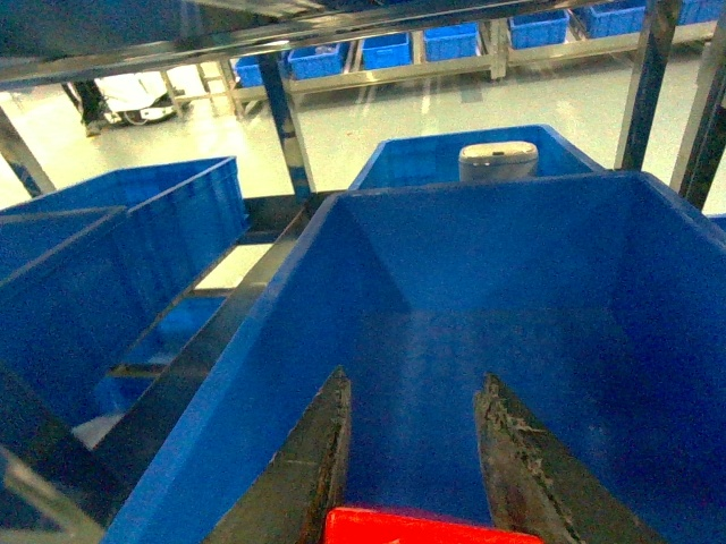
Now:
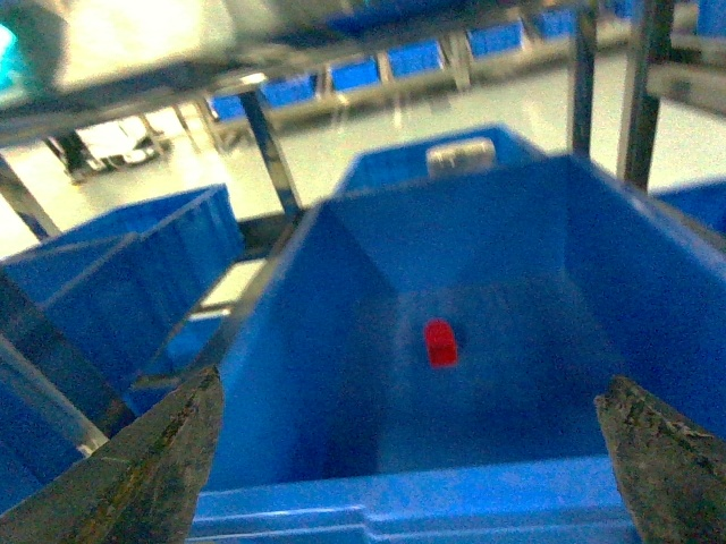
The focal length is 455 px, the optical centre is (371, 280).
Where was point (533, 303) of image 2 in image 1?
[569, 342]
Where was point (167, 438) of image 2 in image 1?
on the gripper
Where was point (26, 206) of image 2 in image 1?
[18, 157]
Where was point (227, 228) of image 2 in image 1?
[231, 206]
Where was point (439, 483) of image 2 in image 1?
out of view
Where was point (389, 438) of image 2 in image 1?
[385, 494]
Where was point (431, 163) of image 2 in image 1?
[465, 163]
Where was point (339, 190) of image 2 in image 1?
[357, 181]
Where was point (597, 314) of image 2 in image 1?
[646, 369]
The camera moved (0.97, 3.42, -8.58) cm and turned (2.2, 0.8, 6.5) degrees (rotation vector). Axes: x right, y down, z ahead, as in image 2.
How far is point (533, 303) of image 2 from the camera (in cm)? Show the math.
Match in image 1: (569, 342)
Lens distortion: small
Corrected for the turn = (569, 342) rotated by (-2.2, -0.8, -6.5) degrees = (569, 337)
Parallax in x = 569 - 533 = 36 px
Pixels from centre = 569 - 371 = 198 px
Depth = (focal length · move right - pixels from centre · move ahead) / parallax = (455 · 0.97 - 198 · (-8.58)) / 36 = (441.35 - (-1698.84)) / 36 = 2140.19 / 36 = 59.4 cm
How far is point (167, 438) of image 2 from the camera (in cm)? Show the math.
Match in image 1: it moves with the camera, so can't triangulate
Depth ≈ 7.5 cm
